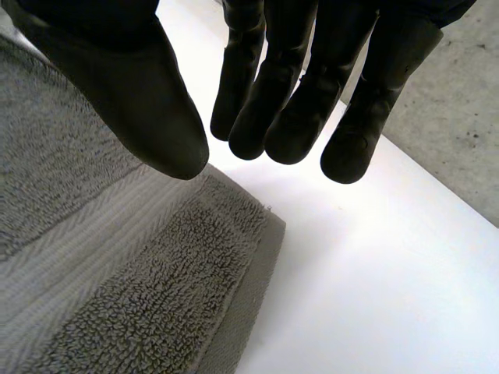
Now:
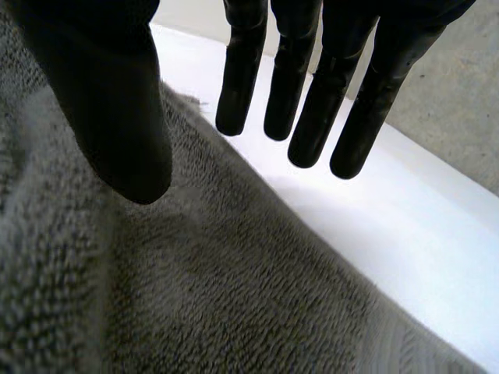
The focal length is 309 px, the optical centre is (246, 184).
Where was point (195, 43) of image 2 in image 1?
out of view
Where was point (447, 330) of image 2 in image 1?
[225, 166]
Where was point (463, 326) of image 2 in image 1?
[241, 164]
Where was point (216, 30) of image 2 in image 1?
out of view
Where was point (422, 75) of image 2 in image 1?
out of view
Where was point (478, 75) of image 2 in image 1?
out of view
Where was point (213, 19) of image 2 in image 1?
out of view
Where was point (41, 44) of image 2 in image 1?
on the gripper
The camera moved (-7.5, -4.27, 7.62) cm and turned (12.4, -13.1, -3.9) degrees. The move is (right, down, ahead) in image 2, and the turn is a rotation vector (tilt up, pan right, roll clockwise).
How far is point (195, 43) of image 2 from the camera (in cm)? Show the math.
Match in image 1: out of view, so can't triangulate
Estimated depth ≈ 60.5 cm
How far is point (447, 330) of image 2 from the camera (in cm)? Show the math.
Match in image 1: (225, 166)
Lens distortion: small
With the camera's turn undone = (225, 166) rotated by (-12.4, 13.1, 3.9) degrees = (295, 235)
Parallax in x = 295 - 447 = -152 px
Pixels from centre = 295 - 246 = 49 px
Depth = (focal length × move right - pixels from centre × move ahead) / parallax = (309 × (-7.5) - 49 × 7.62) / (-152) = (-2317.5 - 373.38) / (-152) = -2690.88 / (-152) = 17.7 cm
